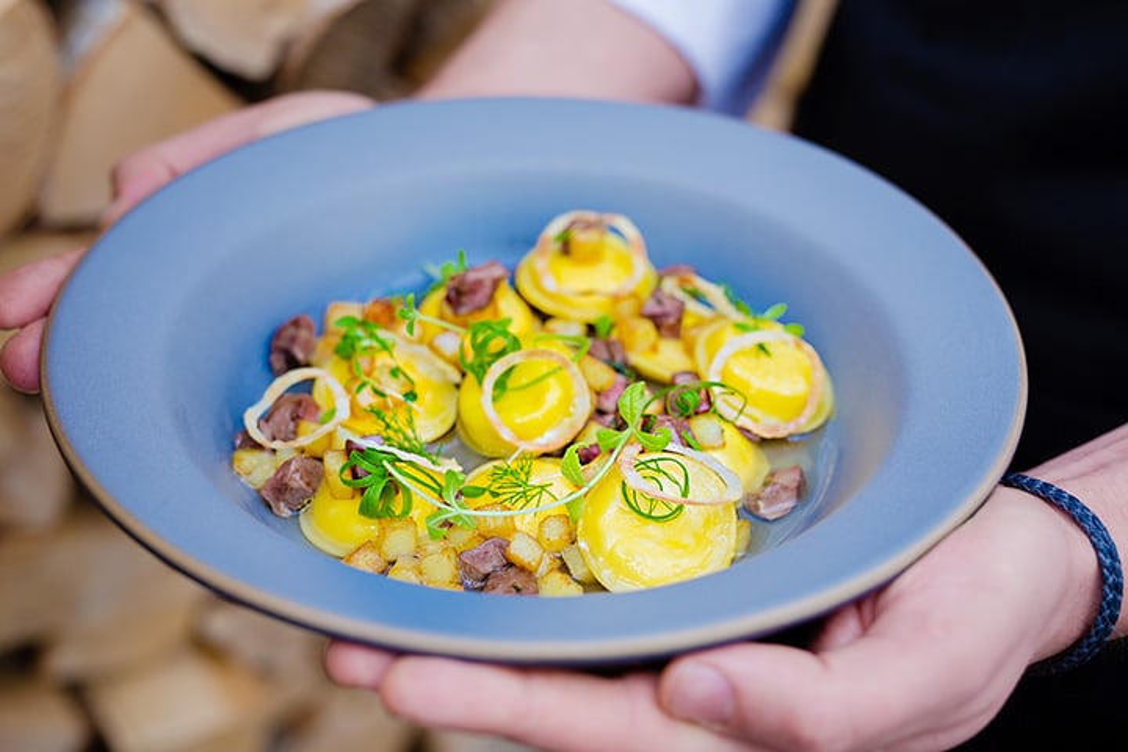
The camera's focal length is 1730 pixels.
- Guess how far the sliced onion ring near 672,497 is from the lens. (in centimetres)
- 46.3 centimetres
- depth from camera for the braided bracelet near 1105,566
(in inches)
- 18.5 inches
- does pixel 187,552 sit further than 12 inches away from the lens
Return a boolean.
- true
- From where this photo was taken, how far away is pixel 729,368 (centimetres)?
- 52.8 centimetres
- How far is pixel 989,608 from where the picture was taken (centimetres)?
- 43.0 centimetres
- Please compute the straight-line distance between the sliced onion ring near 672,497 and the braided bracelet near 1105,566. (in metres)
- 0.119 metres
